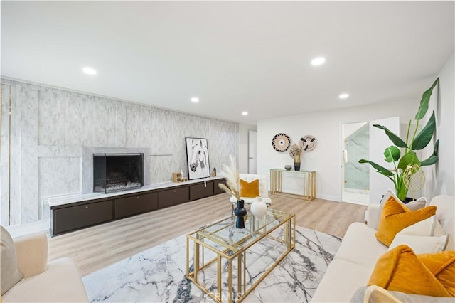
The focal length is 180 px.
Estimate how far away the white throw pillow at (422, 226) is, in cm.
126.5
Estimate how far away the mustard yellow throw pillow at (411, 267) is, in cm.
79.0
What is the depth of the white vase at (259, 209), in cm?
214.5
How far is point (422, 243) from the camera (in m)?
1.043
